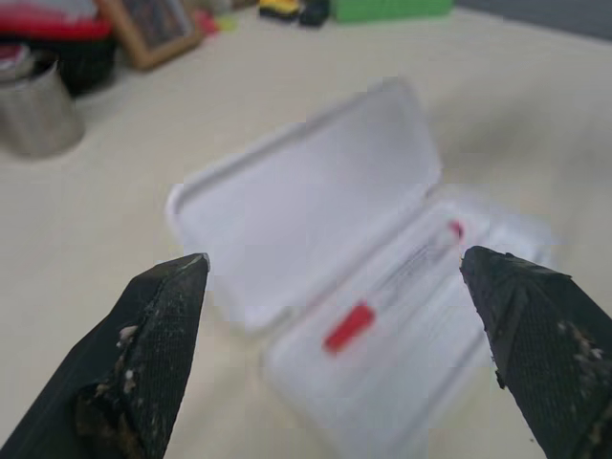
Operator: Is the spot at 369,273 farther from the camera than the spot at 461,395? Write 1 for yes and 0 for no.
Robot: 1
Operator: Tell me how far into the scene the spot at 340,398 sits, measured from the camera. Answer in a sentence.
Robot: That's 0.197 metres.
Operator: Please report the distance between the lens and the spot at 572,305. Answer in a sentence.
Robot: That's 0.066 metres.
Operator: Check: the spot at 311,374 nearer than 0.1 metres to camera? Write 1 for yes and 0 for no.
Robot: 0
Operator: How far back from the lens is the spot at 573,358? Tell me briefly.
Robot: Around 0.062 metres.
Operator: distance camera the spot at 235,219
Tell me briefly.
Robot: 0.199 metres.
